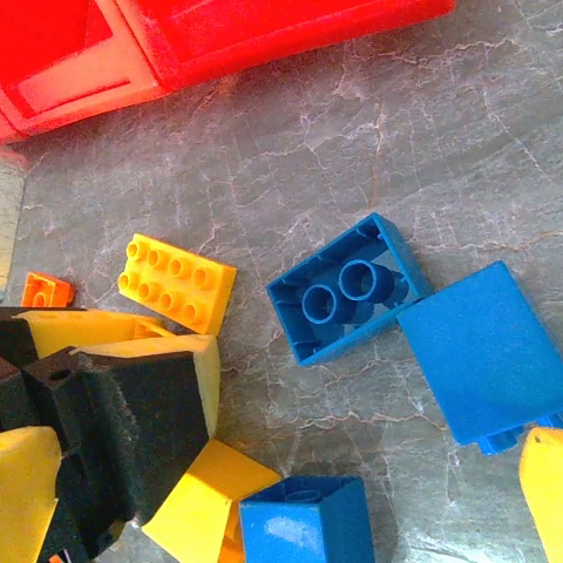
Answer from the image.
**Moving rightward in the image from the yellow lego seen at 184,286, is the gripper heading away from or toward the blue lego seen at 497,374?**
Toward

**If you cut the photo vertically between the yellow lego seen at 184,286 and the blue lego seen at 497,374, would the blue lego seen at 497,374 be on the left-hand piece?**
No

